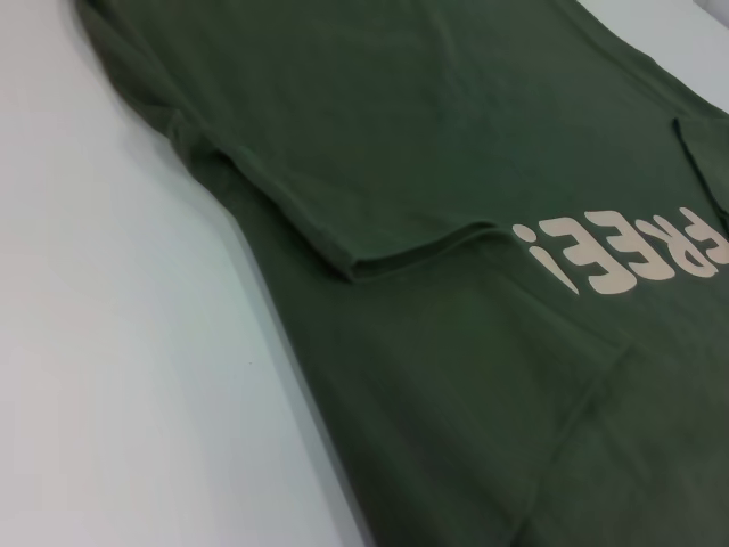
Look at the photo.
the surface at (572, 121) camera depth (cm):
47.8
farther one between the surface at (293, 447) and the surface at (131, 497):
surface at (293, 447)
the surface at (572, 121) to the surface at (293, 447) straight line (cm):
35.0
